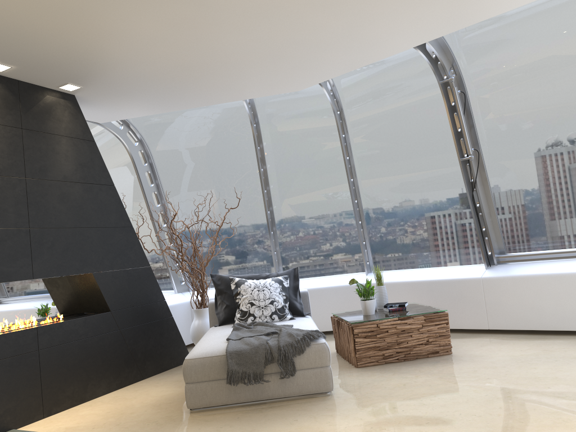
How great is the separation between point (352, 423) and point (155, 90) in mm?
3595

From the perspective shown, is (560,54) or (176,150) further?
(176,150)

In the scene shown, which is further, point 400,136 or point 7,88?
point 400,136

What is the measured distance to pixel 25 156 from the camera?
4318mm

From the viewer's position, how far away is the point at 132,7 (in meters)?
3.36

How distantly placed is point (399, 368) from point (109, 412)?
8.27 feet

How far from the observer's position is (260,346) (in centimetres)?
385

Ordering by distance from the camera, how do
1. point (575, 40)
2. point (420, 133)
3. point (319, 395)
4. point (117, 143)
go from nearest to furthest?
point (319, 395)
point (575, 40)
point (420, 133)
point (117, 143)

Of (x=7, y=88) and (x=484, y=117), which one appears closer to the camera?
(x=7, y=88)

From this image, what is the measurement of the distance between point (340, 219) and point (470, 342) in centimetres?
245

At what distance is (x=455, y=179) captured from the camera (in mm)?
5927

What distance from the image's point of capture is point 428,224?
6303 millimetres

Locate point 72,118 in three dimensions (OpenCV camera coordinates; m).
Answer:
(-2.08, -0.94, 4.82)

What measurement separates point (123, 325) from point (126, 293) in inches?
12.9

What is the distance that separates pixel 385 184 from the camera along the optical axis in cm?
651

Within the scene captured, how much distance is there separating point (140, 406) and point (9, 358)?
1.11 meters

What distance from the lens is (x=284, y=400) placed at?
3873mm

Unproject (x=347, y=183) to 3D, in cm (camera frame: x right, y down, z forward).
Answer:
(82, -45, 679)

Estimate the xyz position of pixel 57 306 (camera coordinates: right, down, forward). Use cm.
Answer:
(-223, 88, 482)

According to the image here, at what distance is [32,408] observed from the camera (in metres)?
4.08

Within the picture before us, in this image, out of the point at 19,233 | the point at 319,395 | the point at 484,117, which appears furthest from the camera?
the point at 484,117

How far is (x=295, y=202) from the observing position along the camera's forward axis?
693 centimetres

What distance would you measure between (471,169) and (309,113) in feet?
7.08
